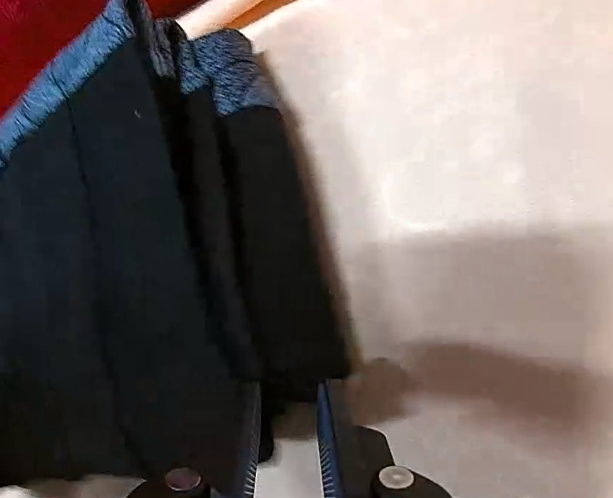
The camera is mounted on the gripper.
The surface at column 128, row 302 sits 14.1 centimetres from the camera.
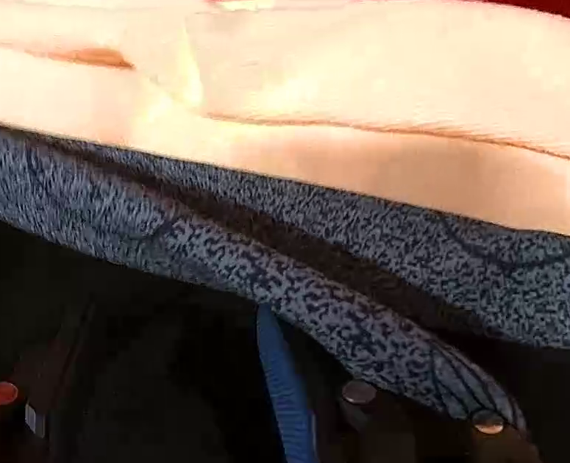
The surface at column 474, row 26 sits 12.2 centimetres from the camera.
